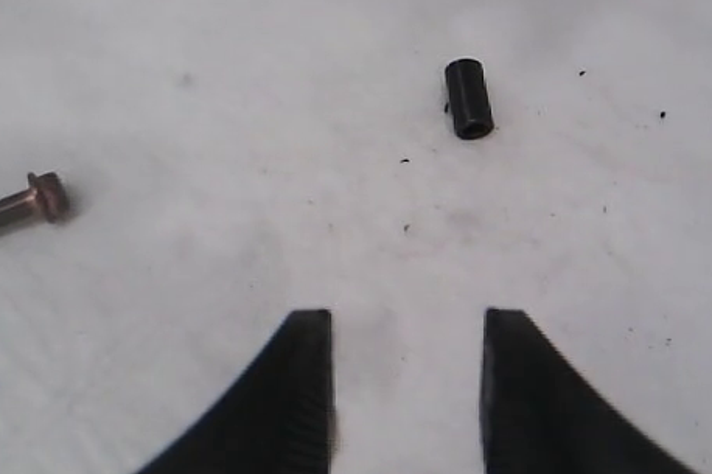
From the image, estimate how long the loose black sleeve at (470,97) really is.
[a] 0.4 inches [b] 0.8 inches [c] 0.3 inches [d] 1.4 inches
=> d
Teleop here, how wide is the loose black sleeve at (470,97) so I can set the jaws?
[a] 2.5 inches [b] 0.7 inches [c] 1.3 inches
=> b
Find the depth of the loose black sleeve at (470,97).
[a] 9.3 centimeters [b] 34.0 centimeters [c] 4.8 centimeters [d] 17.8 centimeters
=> b
